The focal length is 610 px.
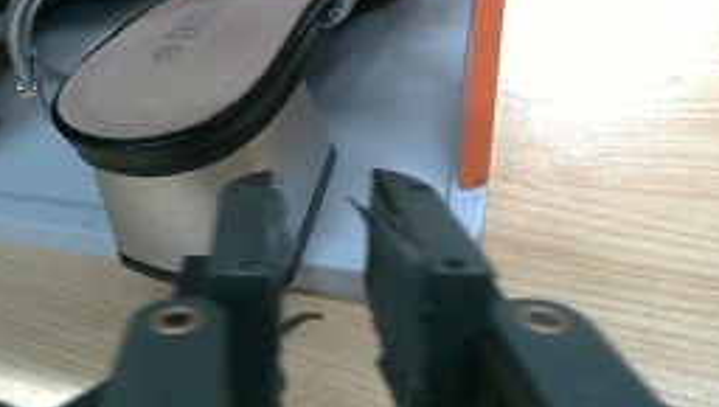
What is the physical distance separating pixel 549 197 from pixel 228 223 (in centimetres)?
11.6

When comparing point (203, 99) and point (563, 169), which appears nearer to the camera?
point (203, 99)

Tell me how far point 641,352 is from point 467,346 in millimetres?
87

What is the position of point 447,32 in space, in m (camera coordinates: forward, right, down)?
(0.213, 0.029, -0.059)

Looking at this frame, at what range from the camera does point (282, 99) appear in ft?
0.444

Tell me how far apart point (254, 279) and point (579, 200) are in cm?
12.6

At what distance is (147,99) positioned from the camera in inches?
4.98

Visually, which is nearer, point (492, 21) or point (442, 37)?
point (492, 21)

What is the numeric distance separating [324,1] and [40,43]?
15.2cm

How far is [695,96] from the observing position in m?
0.197

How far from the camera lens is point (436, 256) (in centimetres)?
8.0

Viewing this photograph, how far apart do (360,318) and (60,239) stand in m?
0.094

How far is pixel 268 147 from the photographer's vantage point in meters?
0.130

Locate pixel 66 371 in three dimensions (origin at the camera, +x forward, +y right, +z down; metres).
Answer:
(0.155, -0.078, 0.045)

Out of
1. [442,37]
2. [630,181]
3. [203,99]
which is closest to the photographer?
[203,99]

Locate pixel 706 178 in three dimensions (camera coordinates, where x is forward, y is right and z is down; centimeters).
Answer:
(17.8, 9.2, -0.7)

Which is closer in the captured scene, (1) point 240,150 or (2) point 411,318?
(2) point 411,318

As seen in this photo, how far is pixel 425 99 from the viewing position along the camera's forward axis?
7.62 inches

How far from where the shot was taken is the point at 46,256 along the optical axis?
17.9 cm

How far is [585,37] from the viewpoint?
21.9 centimetres

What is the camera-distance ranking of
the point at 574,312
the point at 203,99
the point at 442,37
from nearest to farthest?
the point at 574,312 < the point at 203,99 < the point at 442,37

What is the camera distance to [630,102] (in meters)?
0.198

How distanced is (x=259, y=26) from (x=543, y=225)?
0.091 meters
